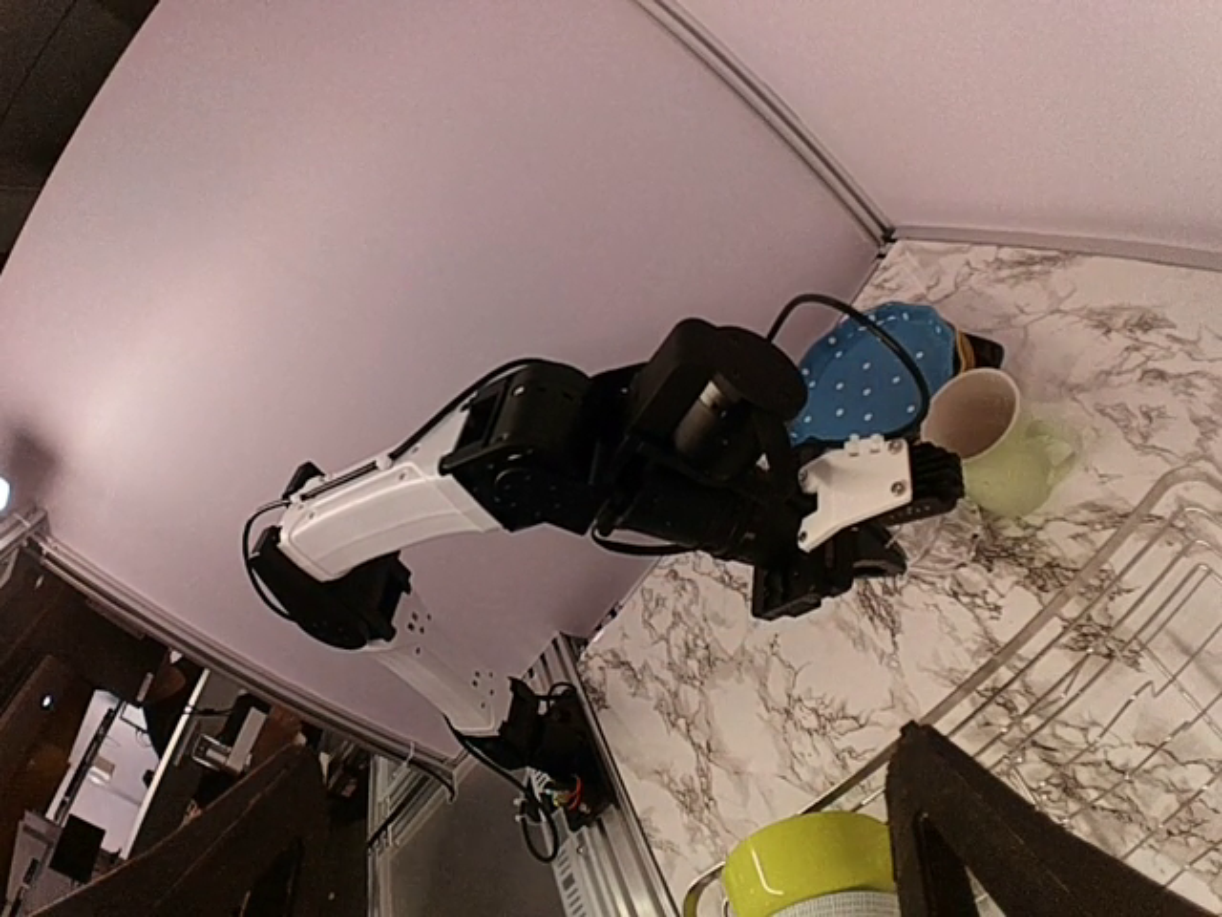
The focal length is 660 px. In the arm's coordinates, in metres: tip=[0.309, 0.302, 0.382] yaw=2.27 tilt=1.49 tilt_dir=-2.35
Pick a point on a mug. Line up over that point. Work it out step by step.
Mug: at (1016, 457)
Spot straight below the gripper: (1092, 913)
Offset right in the picture ~ 0.100 m (as if seen from straight overhead; perspective puts the point's pixel left of the landing spot)
Offset up in the picture ~ 0.278 m
Picture right, in the arm's axes = (cos(yaw), sin(yaw)) = (cos(2.27), sin(2.27)) = (-0.644, 0.765)
Picture up, in the arm's axes = (-sin(yaw), cos(yaw)) = (-0.765, -0.644)
Move = offset right * picture right + offset up * picture up = 0.100 * (-0.644, 0.765) + 0.278 * (-0.765, -0.644) = (-0.277, -0.103) m
New position = tip + move = (0.309, 0.302) + (-0.277, -0.103) = (0.032, 0.199) m
Length of the move = sqrt((-0.277)**2 + (-0.103)**2) = 0.296 m
Lined up before moving (within 0.02 m)? 0.296 >= 0.02, so no
